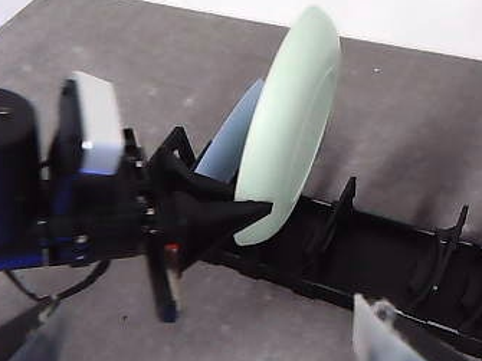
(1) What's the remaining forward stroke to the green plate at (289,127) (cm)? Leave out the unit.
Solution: 34.0
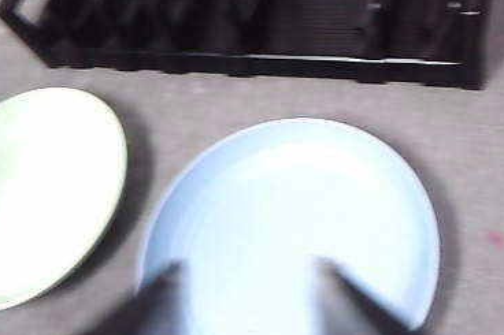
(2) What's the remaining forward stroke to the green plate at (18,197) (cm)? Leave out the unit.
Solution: 36.3
